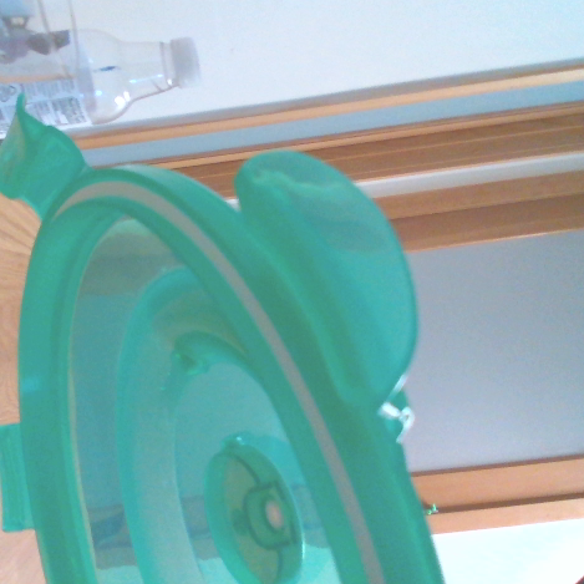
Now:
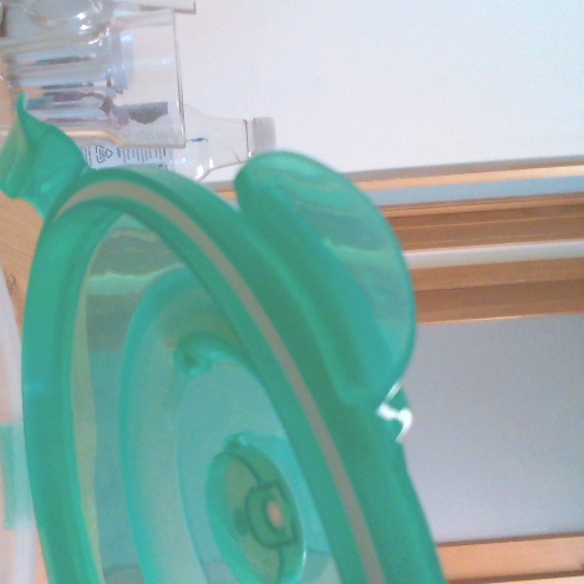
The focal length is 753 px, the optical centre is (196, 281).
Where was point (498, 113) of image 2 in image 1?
[477, 16]
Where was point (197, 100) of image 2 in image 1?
[142, 24]
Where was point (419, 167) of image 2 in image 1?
[395, 82]
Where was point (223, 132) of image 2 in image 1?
[135, 59]
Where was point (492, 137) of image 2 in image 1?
[473, 43]
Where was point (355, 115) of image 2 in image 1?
[318, 28]
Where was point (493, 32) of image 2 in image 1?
out of view
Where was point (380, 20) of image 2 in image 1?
out of view
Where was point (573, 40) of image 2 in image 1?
out of view
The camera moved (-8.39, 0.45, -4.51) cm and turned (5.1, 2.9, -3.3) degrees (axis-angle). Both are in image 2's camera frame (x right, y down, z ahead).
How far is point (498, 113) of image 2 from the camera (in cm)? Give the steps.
Same point in image 1: (477, 16)
Lens distortion: small
Without the rotation = (477, 16) rotated by (-5.1, -2.9, 3.3) degrees = (440, 108)
Parallax in x = 440 - 498 = -58 px
Pixels from centre = 440 - 196 = 244 px
Depth = (focal length × move right - pixels from centre × move ahead) / parallax = (753 × (-8.39) - 244 × (-4.51)) / (-58) = (-6317.67 - (-1100.44)) / (-58) = -5217.23 / (-58) = 90.0 cm
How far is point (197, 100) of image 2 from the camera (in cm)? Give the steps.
Same point in image 1: (142, 24)
Lens distortion: small
Without the rotation = (142, 24) rotated by (-5.1, -2.9, 3.3) degrees = (118, 92)
Parallax in x = 118 - 197 = -79 px
Pixels from centre = 118 - 196 = -78 px
Depth = (focal length × move right - pixels from centre × move ahead) / parallax = (753 × (-8.39) - (-78) × (-4.51)) / (-79) = (-6317.67 - 351.78) / (-79) = -6669.45 / (-79) = 84.4 cm
